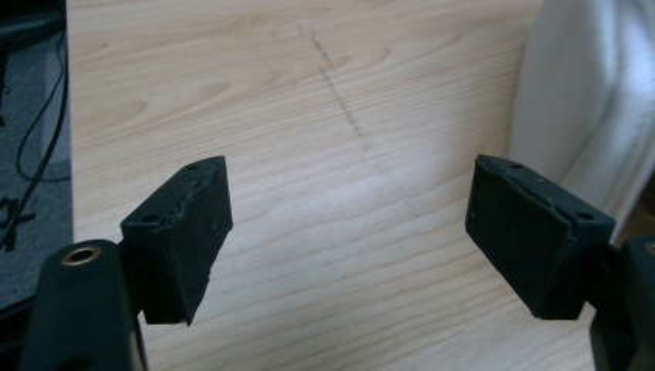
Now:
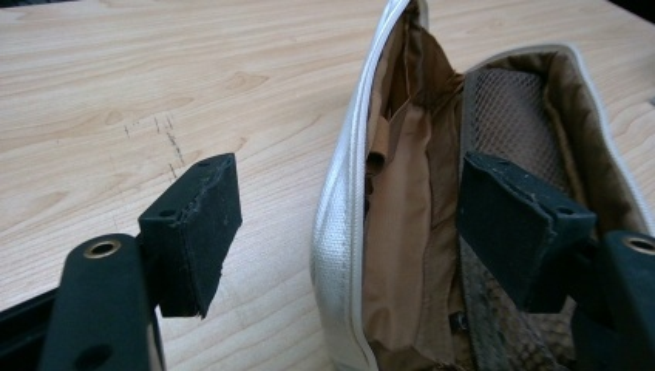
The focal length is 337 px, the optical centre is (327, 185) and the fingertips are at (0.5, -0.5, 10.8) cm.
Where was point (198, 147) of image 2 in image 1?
[344, 53]
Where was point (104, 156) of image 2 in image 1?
[256, 55]
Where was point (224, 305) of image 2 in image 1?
[392, 196]
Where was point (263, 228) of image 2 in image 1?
[419, 131]
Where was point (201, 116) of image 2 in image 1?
[342, 25]
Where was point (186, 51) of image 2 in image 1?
out of view
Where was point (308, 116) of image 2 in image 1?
[449, 33]
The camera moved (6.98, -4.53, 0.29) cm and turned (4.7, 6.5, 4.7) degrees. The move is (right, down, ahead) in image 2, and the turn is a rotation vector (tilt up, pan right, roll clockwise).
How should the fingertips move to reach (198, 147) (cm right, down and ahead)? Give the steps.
Same point in image 1: (344, 53)
Lens distortion: small
Corrected for the turn = (344, 53) rotated by (-4.7, -6.5, -4.7) degrees = (296, 84)
Parallax in x = 296 − 198 = 98 px
Pixels from centre = 296 − 327 = -31 px
Depth = (focal length × move right − pixels from centre × move ahead) ÷ parallax = (337 × 6.98 − (-31) × 0.29) ÷ 98 = (2352.26 − (-8.99)) ÷ 98 = 2361.25 ÷ 98 = 24.1 cm
Right of the camera = (x − centre x) × depth ÷ focal length = (198 − 327) × 24.1 ÷ 337 = -9.2 cm
Down from the camera = (y − centre y) × depth ÷ focal length = (147 − 185) × 24.1 ÷ 337 = -2.7 cm
From the fingertips = (right, down, depth) − fingertips = (-9.2, -2.7, 24.1) − (0.5, -0.5, 10.8) = (-9.7, -2.2, 13.3) cm
Between the fingers? no
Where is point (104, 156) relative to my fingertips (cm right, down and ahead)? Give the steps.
Same point in image 1: (256, 55)
Lens distortion: small
Corrected for the turn = (256, 55) rotated by (-4.7, -6.5, -4.7) degrees = (208, 90)
Parallax in x = 208 − 104 = 104 px
Pixels from centre = 208 − 327 = -119 px
Depth = (focal length × move right − pixels from centre × move ahead) ÷ parallax = (337 × 6.98 − (-119) × 0.29) ÷ 104 = (2352.26 − (-34.51)) ÷ 104 = 2386.77 ÷ 104 = 22.9 cm
Right of the camera ≈ -15.4 cm
Down from the camera ≈ -2.0 cm
From the fingertips = (right, down, depth) − fingertips = (-15.4, -2.0, 22.9) − (0.5, -0.5, 10.8) = (-15.9, -1.5, 12.1) cm
Between the fingers? no
